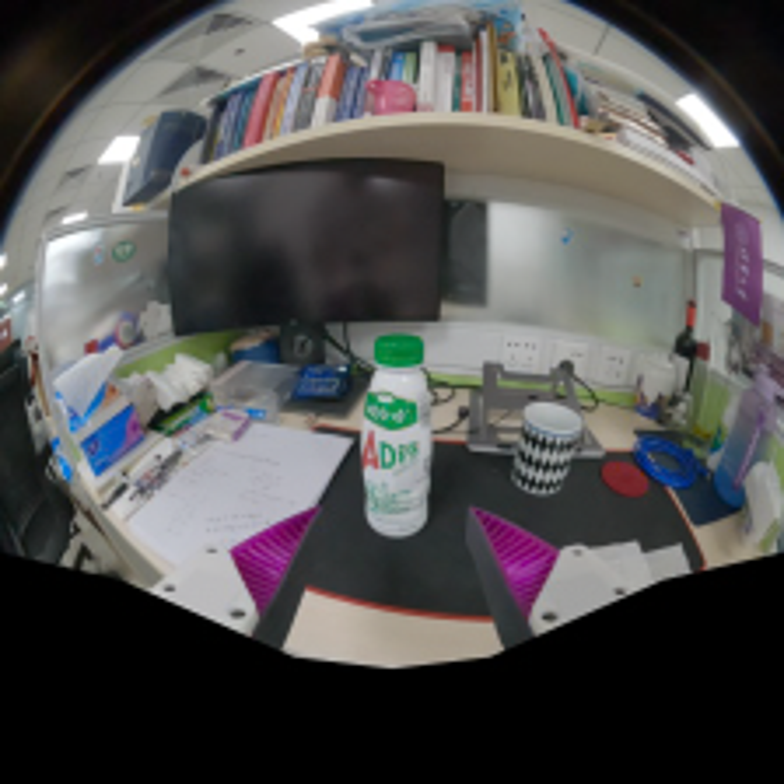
Question: In a y-up frame laid over the photo, is the y component of the offset vector from the black-and-white patterned mug toward the dark monitor positive or negative?
Answer: Positive.

Question: Dragging the black-and-white patterned mug to the right in the image: toward the centre or away from the centre?
Answer: Away from the centre.

Question: If this photo were flipped horizontally, which side of the black-and-white patterned mug would the bottle at <397, 439> appear on, left or right?
Answer: Right.

Question: If the two were slid sideways, each keeping its distance from the camera, until they overlapped in the picture, which of the bottle at <397, 439> or the dark monitor would be partly hidden?
Answer: The dark monitor.

